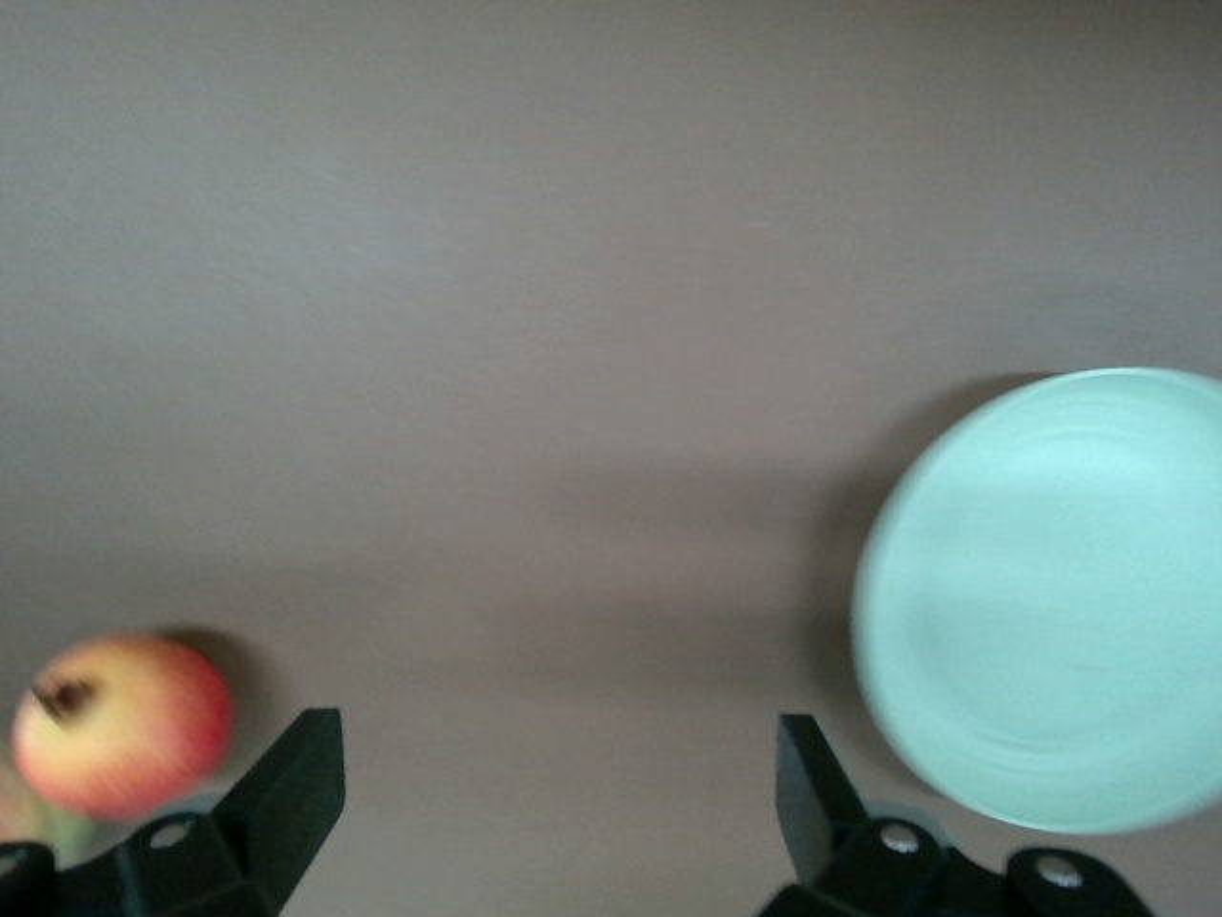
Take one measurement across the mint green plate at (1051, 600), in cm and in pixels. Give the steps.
Physical size ≈ 21.8 cm
Edge pixels: (1036, 383), (1036, 828)
Size in the image = 828 - 383 = 445 px
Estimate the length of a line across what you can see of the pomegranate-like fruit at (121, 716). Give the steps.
Physical size ≈ 7.6 cm
Edge pixels: (121, 637), (121, 820)
Size in the image = 820 - 637 = 183 px
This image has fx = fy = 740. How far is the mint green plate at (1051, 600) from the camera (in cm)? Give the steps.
Depth = focal length · physical size / size in the image = 740 · 21.8 / 445 = 36.3 cm
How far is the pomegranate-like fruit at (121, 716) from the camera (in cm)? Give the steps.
Depth = focal length · physical size / size in the image = 740 · 7.6 / 183 = 30.7 cm
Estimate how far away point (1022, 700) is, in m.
0.368
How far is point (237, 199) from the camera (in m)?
0.340
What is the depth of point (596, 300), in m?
0.349
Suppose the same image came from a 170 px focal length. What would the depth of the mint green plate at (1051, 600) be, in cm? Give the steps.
Depth = focal length · physical size / size in the image = 170 · 21.8 / 445 = 8.3 cm
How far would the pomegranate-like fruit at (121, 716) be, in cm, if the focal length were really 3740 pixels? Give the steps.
Depth = focal length · physical size / size in the image = 3740 · 7.6 / 183 = 155.3 cm
